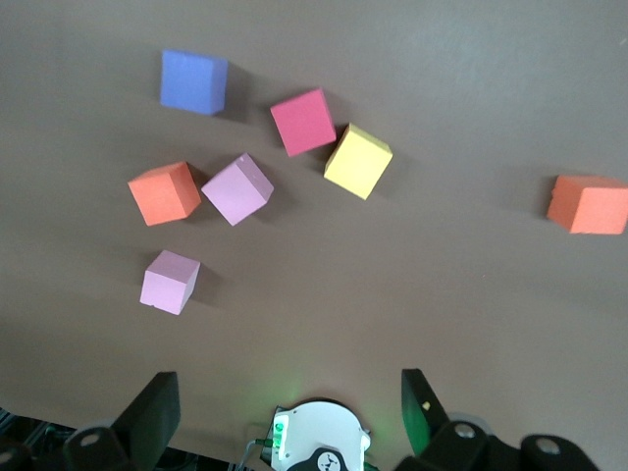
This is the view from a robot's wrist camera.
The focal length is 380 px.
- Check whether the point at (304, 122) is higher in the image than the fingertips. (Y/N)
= Y.
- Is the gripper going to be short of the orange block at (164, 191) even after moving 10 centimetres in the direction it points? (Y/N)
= Y.
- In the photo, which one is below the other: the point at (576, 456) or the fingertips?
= The point at (576, 456).
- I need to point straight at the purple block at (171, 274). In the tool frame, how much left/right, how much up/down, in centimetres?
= left: 19 / down: 4
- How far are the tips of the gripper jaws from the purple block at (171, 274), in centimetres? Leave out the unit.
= 43
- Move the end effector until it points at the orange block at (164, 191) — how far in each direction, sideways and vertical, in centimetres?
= left: 18 / up: 8
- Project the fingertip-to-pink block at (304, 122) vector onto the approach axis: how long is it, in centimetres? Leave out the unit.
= 30
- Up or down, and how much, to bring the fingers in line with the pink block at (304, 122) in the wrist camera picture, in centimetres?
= up: 16
